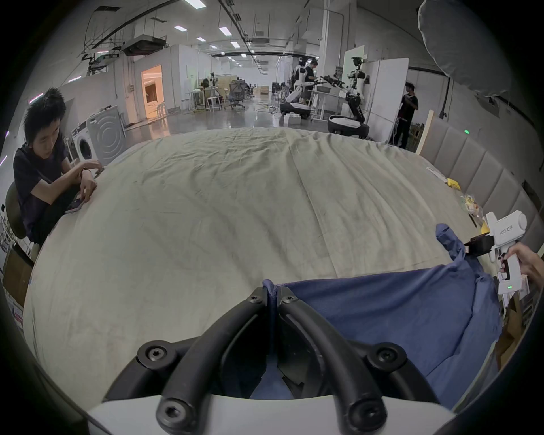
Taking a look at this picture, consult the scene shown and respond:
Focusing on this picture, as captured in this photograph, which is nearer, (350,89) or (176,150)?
(176,150)

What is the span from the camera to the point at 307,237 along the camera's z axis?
25.8 cm

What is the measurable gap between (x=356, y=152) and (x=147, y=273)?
75.2 centimetres

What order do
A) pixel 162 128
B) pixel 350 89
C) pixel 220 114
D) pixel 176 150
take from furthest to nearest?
pixel 220 114 > pixel 162 128 > pixel 350 89 > pixel 176 150

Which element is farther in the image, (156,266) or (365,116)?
(365,116)

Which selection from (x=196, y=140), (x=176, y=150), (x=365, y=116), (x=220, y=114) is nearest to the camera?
(x=176, y=150)

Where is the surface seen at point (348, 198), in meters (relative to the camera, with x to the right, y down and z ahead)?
(0.176, -0.046, 0.342)

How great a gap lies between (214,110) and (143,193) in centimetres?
525.5

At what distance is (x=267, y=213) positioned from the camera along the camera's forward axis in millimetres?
293

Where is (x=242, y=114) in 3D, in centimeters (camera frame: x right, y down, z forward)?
(-75.9, -270.4, 360.6)

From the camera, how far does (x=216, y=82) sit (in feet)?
14.104

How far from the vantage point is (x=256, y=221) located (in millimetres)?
277

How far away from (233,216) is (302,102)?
415.9 centimetres

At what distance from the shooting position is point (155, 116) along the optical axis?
4.394 m

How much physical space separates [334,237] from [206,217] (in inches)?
8.99

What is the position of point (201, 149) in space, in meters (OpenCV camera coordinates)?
(-0.257, -0.249, 0.516)

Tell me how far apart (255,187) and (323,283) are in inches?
9.80

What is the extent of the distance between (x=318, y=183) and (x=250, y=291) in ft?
0.968

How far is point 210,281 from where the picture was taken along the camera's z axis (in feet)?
0.643

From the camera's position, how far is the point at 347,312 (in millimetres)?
152

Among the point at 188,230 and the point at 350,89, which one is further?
the point at 350,89

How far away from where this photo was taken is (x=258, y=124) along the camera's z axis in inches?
113.00

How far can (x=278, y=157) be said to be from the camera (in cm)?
47.0
